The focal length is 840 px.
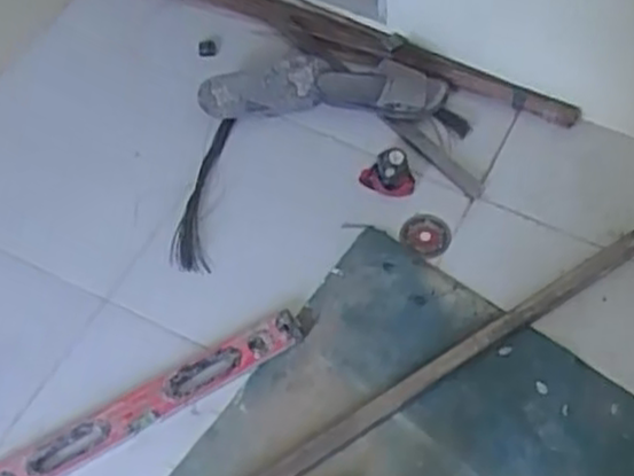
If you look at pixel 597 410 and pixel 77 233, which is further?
pixel 77 233

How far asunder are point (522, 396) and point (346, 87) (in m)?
0.70

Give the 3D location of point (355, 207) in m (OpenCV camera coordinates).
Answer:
(0.077, -0.060, 1.626)

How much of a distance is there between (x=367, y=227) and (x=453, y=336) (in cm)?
27.9

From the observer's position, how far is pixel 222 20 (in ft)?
5.94

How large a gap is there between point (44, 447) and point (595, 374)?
3.064 feet

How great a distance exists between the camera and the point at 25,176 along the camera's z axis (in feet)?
6.05

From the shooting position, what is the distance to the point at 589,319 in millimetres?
1464

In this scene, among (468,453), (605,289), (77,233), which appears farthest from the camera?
(77,233)

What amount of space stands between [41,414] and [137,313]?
0.745 feet

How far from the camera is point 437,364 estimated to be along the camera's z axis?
1.38 meters

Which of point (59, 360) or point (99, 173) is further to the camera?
point (99, 173)

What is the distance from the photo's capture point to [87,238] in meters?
1.63

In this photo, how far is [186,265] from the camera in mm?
1560

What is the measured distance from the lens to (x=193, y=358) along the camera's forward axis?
1.45 m

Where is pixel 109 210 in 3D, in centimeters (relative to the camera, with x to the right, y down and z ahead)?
(-40.3, -5.3, 169.6)

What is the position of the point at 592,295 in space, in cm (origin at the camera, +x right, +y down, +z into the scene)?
(50.1, 10.4, 148.2)

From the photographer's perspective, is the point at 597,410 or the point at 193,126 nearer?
the point at 597,410

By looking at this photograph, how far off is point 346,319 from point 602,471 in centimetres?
51.0

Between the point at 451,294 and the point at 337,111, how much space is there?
433 mm

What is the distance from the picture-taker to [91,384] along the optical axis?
1466mm

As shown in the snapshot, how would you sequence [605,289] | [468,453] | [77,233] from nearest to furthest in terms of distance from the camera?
[468,453] → [605,289] → [77,233]

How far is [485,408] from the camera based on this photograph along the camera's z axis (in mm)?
1402
